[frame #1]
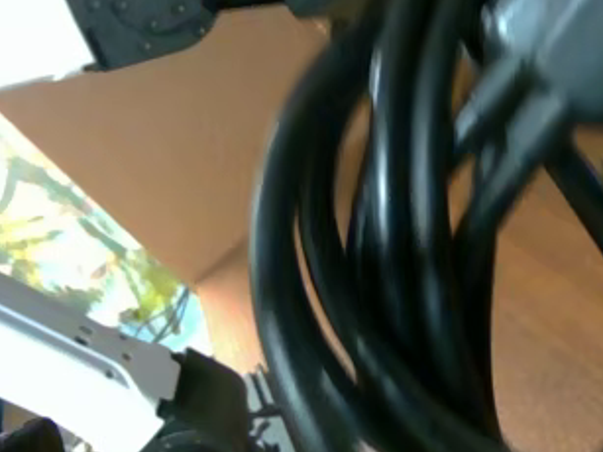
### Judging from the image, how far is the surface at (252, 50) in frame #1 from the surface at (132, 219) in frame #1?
About 0.298 m, straight-line.

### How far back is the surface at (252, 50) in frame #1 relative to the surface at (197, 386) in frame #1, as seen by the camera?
Estimated 0.472 m.

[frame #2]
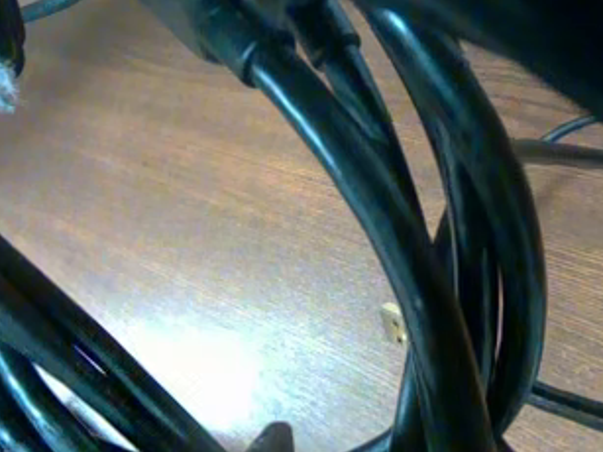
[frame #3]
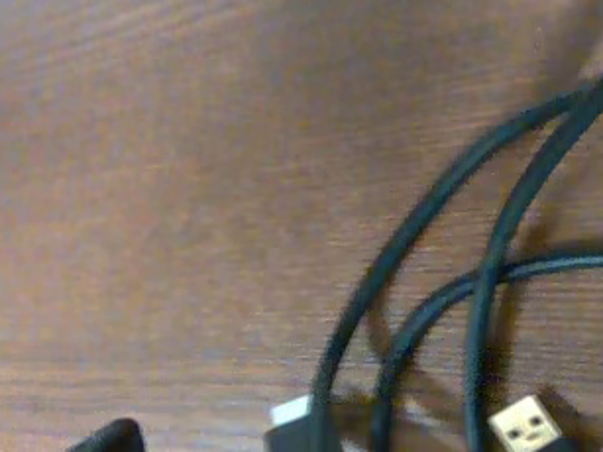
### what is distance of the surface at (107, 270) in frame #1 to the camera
The surface at (107, 270) in frame #1 sits about 2.634 m away.

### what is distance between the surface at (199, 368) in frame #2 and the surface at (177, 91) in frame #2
Just about 0.273 m.

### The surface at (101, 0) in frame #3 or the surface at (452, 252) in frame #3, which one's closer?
The surface at (452, 252) in frame #3, I think.

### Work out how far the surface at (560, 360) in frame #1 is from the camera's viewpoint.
Depth: 0.454 m.

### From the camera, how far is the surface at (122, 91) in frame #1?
0.895 m, roughly.

